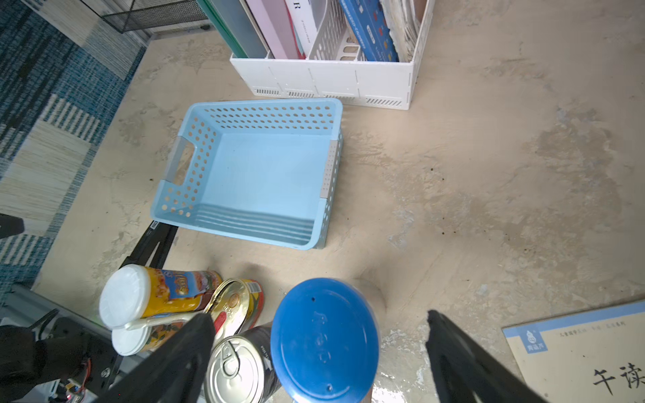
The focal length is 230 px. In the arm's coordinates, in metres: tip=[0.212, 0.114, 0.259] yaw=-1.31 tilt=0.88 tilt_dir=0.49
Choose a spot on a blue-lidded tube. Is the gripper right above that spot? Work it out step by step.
Blue-lidded tube: at (324, 338)
Where the gripper would land: (340, 319)
Gap right in the image ≈ -0.010 m
Gap up in the image ≈ -0.010 m
Image right, in the arm's axes = (cos(yaw), sin(yaw)) = (cos(-1.31), sin(-1.31)) = (0.258, -0.966)
Image up, in the arm's axes = (-sin(yaw), cos(yaw)) = (0.966, 0.258)
Move = gap right × image right + gap up × image up = -0.010 × (0.258, -0.966) + (-0.010) × (0.966, 0.258) = (-0.012, 0.007) m
New position = tip + move = (0.212, 0.114) + (-0.012, 0.007) = (0.200, 0.121) m
Distance to move = √((-0.012)² + 0.007²) = 0.014 m
Lined up (within 0.02 m)? 0.014 < 0.02, so yes
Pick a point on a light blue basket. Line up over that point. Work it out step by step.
Light blue basket: at (265, 175)
Where the gripper would land: (340, 319)
Gap right in the image ≈ -0.173 m
Gap up in the image ≈ 0.215 m
Image right, in the arm's axes = (cos(yaw), sin(yaw)) = (cos(-1.31), sin(-1.31)) = (0.258, -0.966)
Image up, in the arm's axes = (-sin(yaw), cos(yaw)) = (0.966, 0.258)
Move = gap right × image right + gap up × image up = -0.173 × (0.258, -0.966) + 0.215 × (0.966, 0.258) = (0.163, 0.223) m
New position = tip + move = (0.212, 0.114) + (0.163, 0.223) = (0.375, 0.337) m
Distance to move = √(0.163² + 0.223²) = 0.276 m
Lined up already (within 0.02 m)? 0.276 ≥ 0.02, so no
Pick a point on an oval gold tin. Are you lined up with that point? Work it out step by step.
Oval gold tin: at (233, 300)
Where the gripper would land: (340, 319)
Gap right in the image ≈ -0.189 m
Gap up in the image ≈ 0.008 m
Image right, in the arm's axes = (cos(yaw), sin(yaw)) = (cos(-1.31), sin(-1.31)) = (0.258, -0.966)
Image up, in the arm's axes = (-sin(yaw), cos(yaw)) = (0.966, 0.258)
Move = gap right × image right + gap up × image up = -0.189 × (0.258, -0.966) + 0.008 × (0.966, 0.258) = (-0.041, 0.185) m
New position = tip + move = (0.212, 0.114) + (-0.041, 0.185) = (0.171, 0.299) m
Distance to move = √((-0.041)² + 0.185²) = 0.189 m
Lined up (within 0.02 m)? 0.189 ≥ 0.02, so no
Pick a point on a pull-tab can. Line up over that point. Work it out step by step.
Pull-tab can: at (237, 369)
Where the gripper would land: (340, 319)
Gap right in the image ≈ -0.129 m
Gap up in the image ≈ -0.054 m
Image right, in the arm's axes = (cos(yaw), sin(yaw)) = (cos(-1.31), sin(-1.31)) = (0.258, -0.966)
Image up, in the arm's axes = (-sin(yaw), cos(yaw)) = (0.966, 0.258)
Move = gap right × image right + gap up × image up = -0.129 × (0.258, -0.966) + (-0.054) × (0.966, 0.258) = (-0.085, 0.111) m
New position = tip + move = (0.212, 0.114) + (-0.085, 0.111) = (0.127, 0.225) m
Distance to move = √((-0.085)² + 0.111²) = 0.140 m
Lined up already (within 0.02 m)? 0.140 ≥ 0.02, so no
